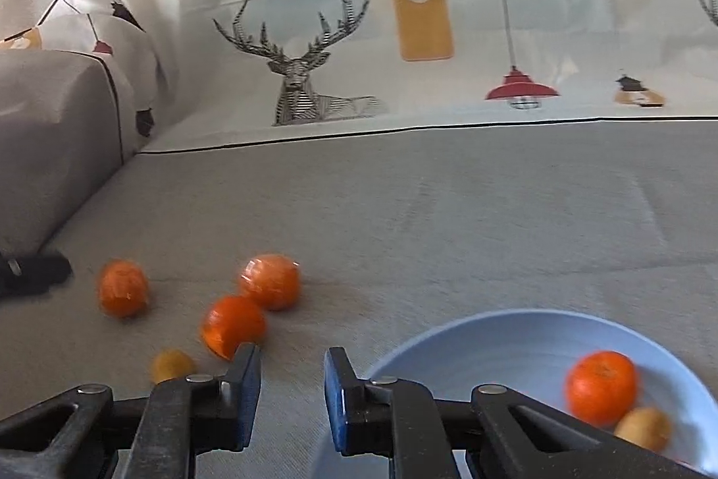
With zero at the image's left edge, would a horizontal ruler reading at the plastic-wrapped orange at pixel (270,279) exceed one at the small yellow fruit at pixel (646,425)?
no

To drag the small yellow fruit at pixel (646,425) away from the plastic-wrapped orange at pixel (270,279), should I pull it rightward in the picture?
yes

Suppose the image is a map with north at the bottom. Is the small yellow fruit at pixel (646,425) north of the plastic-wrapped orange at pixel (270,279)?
yes

